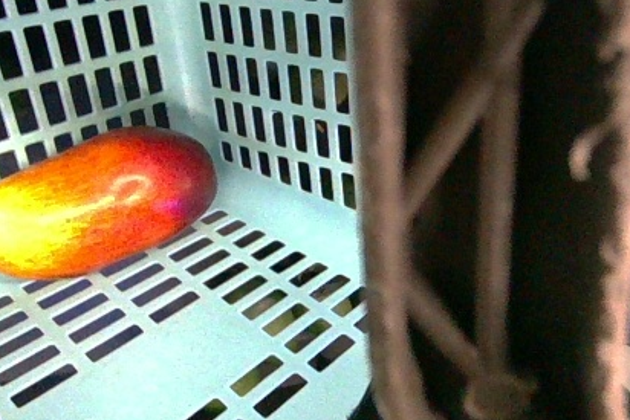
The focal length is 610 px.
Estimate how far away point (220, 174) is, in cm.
35.3
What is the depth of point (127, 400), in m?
0.235
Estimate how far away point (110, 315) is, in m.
0.276
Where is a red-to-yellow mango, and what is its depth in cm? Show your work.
Pixel: (89, 202)
Opposite edges: (68, 150), (114, 264)
Apparent size = √((114 − 68)² + (264 − 150)²) = 123 px
Actual size ≈ 5.7 cm
Depth = focal length × actual size / apparent size = 610 × 5.7 / 123 = 28.3 cm
